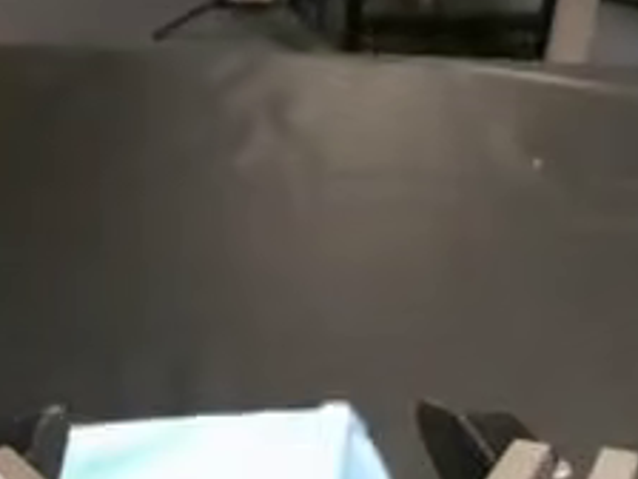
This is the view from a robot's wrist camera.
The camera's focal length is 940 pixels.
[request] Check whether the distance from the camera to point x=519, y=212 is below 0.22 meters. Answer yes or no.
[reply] no
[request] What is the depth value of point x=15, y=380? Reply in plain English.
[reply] Looks like 0.346 meters.
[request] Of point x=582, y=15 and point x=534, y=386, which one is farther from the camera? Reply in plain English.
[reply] Point x=582, y=15, I'd say.
